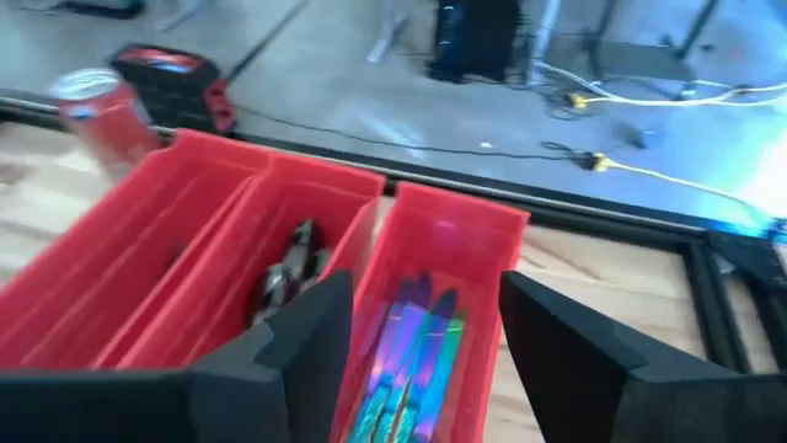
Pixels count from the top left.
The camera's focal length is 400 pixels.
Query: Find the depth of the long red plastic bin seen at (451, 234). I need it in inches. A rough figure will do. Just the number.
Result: 13
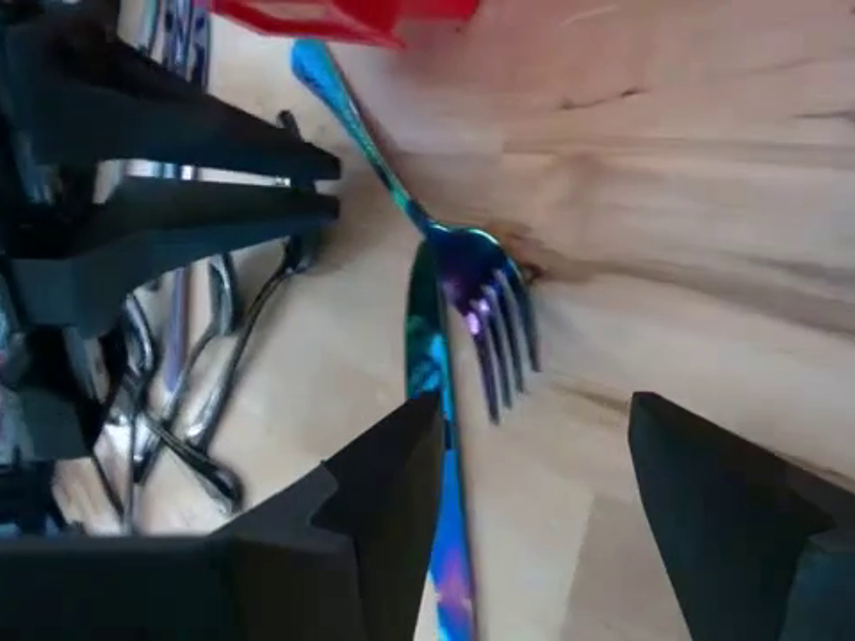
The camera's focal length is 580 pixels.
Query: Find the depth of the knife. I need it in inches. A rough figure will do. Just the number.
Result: 7
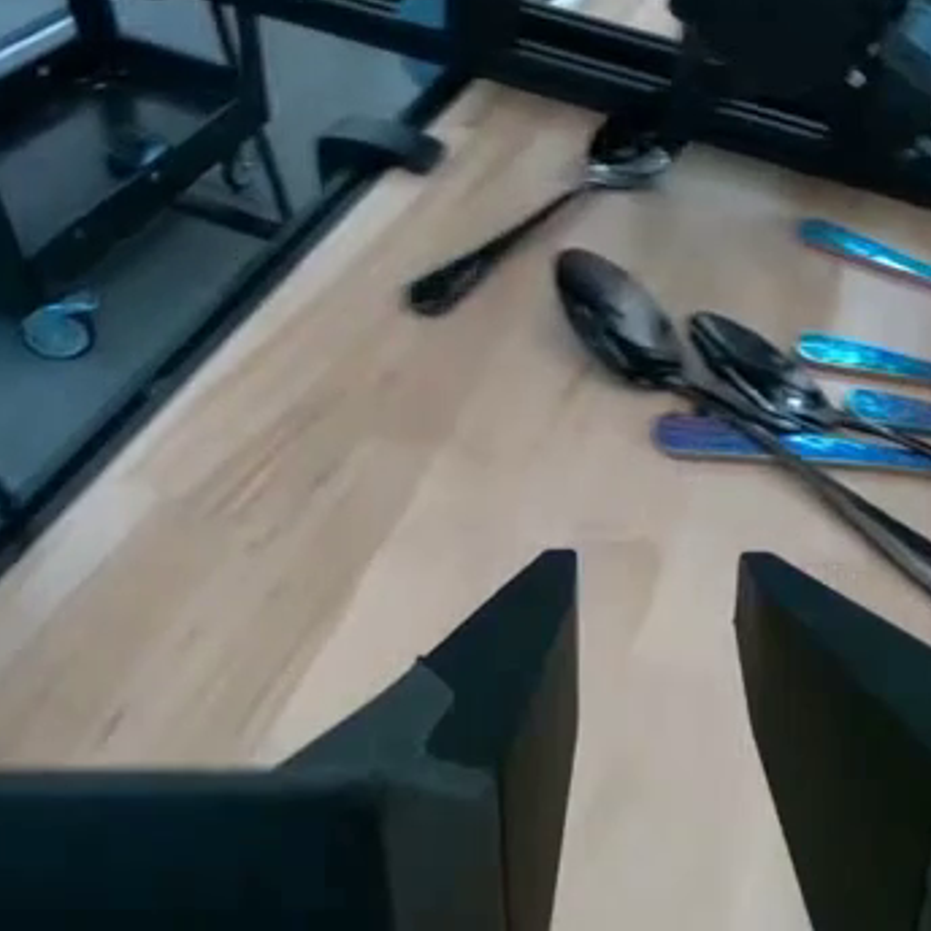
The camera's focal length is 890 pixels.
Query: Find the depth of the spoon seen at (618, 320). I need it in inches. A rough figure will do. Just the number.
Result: 14
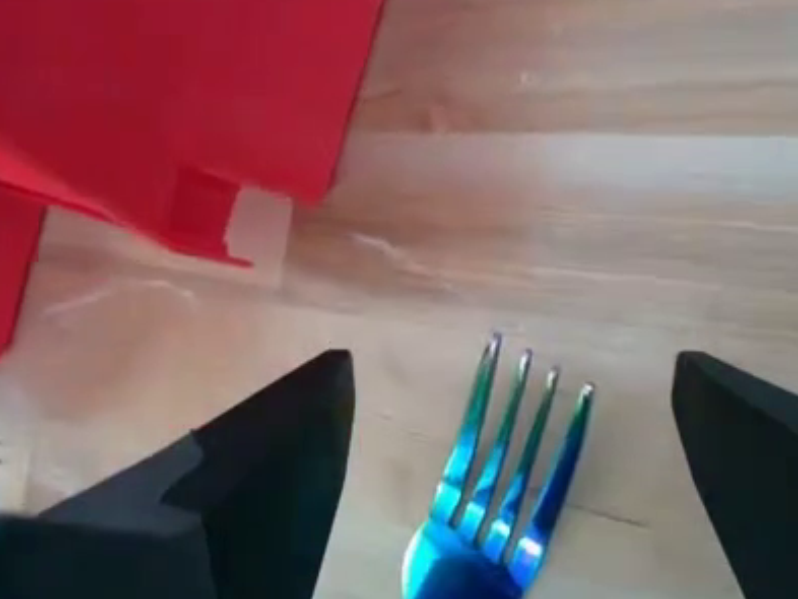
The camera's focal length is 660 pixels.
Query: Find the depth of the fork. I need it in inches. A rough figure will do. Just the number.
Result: 5
